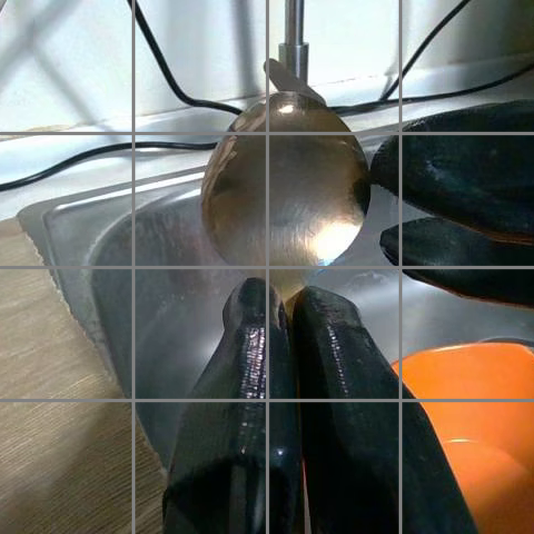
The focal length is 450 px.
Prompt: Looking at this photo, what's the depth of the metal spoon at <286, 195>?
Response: About 11.5cm

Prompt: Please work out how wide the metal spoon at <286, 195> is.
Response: About 4.8cm

